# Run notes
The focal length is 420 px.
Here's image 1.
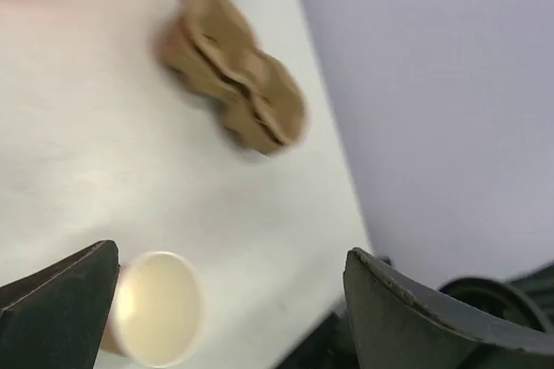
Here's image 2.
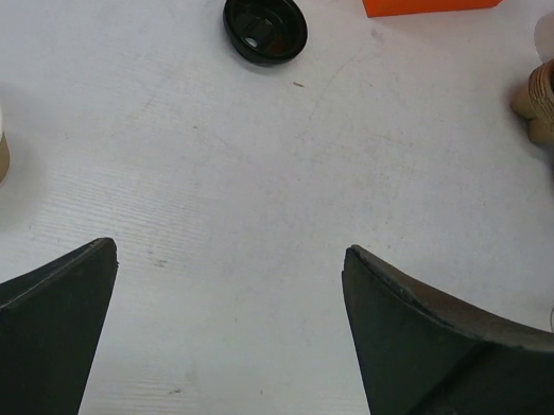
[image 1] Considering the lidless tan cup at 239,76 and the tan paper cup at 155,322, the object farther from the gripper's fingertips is the lidless tan cup.
